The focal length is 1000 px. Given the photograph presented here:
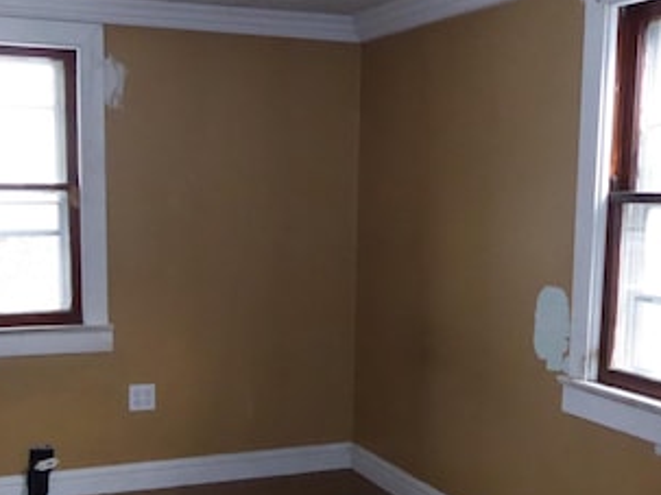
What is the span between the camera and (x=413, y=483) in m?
4.41

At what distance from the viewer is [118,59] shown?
14.7 feet

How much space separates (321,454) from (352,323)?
26.8 inches

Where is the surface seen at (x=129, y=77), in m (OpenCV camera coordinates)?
(-0.89, -0.74, 4.50)

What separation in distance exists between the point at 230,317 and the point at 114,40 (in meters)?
1.35

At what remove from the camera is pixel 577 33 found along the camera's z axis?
11.1 ft

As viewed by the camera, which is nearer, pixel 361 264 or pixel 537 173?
pixel 537 173

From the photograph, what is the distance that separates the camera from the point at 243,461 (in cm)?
482

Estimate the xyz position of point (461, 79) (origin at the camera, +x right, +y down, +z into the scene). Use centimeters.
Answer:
(52, -66, 403)

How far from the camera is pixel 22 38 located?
4.30m

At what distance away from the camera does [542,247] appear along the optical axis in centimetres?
353

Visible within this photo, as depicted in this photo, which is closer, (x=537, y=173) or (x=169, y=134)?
(x=537, y=173)

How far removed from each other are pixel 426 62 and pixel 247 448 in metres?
2.01

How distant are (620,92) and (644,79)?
8 cm

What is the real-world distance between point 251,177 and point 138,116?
0.60m

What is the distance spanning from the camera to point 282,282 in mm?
4866

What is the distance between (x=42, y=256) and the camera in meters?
4.43

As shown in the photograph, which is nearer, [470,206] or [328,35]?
[470,206]

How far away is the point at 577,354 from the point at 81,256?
88.2 inches

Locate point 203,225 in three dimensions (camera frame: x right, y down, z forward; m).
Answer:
(-0.59, -0.10, 4.69)

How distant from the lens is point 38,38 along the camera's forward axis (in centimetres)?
432
